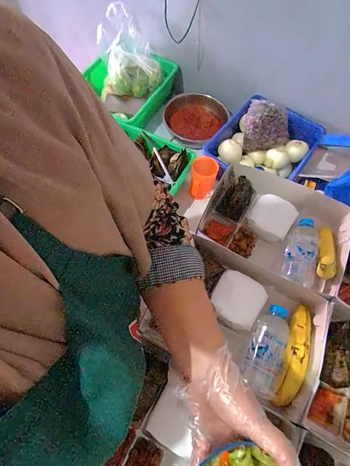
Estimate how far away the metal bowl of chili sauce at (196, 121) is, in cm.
102.4
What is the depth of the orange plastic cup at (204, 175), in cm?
87.4
